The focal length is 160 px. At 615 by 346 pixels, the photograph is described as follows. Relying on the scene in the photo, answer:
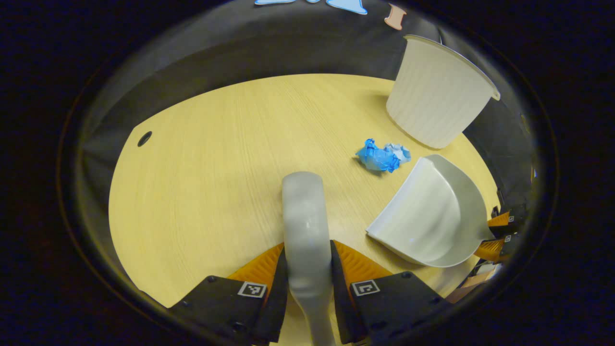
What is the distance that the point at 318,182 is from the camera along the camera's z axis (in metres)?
0.141

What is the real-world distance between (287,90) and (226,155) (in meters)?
0.243

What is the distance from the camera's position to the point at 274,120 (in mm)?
256

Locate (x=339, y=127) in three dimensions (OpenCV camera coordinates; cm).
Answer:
(5.9, -9.8, 26.0)

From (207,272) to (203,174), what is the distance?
0.155 m

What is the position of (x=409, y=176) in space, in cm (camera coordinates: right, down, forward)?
(17.3, 0.1, 21.9)

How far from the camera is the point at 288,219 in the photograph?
12.2 cm

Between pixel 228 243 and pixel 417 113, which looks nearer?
pixel 228 243

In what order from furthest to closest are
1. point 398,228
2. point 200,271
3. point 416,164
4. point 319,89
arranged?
point 319,89, point 416,164, point 398,228, point 200,271

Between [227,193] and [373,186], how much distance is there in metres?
0.198

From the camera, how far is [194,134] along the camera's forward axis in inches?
8.98

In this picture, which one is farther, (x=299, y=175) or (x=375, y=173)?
(x=375, y=173)

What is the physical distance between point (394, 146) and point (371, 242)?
0.529 feet

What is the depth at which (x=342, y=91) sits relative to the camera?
0.344 m

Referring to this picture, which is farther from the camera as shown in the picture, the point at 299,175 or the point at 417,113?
the point at 417,113

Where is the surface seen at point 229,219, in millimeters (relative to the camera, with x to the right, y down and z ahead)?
(-93, 60, 162)

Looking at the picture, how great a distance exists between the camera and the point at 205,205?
166 mm

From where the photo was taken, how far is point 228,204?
17.1 centimetres

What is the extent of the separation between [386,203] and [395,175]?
2.38 inches

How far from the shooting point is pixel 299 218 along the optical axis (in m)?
0.119

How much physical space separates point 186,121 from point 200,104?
8.2cm

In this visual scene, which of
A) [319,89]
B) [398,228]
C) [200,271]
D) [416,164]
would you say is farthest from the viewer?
[319,89]

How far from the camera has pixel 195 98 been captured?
30.5 centimetres
